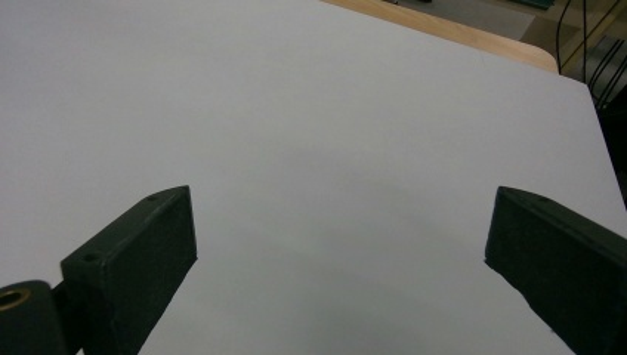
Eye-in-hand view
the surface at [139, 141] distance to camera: 19.1 cm
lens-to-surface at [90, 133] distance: 19.0 cm
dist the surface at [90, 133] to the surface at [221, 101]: 8.0 cm
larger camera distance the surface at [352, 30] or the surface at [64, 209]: The surface at [352, 30]
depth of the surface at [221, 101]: 22.1 cm
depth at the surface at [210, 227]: 16.2 cm
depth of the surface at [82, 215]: 15.7 cm
